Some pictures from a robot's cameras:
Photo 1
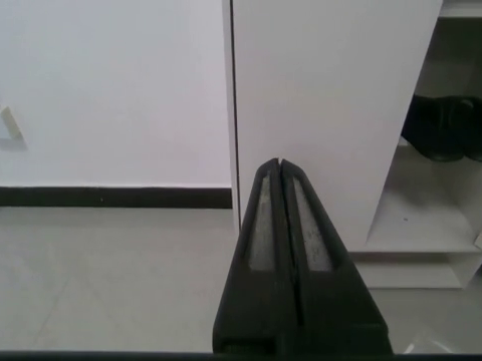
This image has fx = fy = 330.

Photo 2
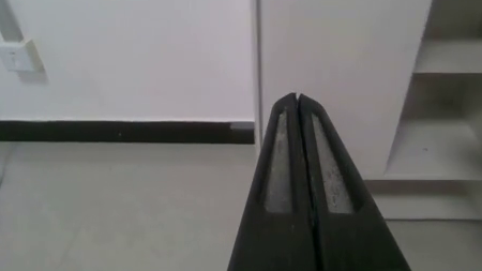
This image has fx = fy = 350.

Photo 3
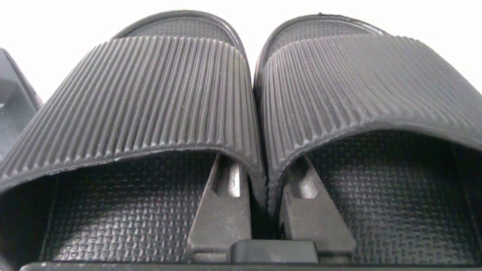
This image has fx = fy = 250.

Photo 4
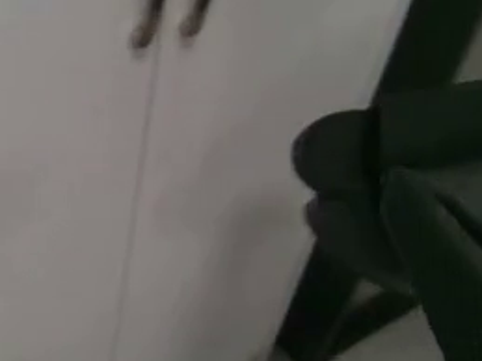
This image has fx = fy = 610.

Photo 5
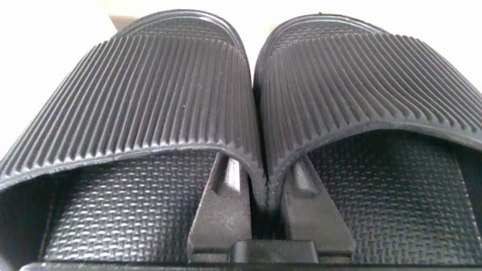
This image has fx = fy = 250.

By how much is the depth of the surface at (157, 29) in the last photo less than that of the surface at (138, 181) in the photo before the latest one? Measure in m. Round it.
0.33 metres
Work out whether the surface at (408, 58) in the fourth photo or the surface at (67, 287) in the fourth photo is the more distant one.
the surface at (408, 58) in the fourth photo
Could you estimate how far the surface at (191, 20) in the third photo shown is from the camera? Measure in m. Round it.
0.14 metres
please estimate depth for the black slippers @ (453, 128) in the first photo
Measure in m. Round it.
0.60 metres
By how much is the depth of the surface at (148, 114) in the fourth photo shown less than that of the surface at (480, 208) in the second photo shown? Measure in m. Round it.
0.40 metres
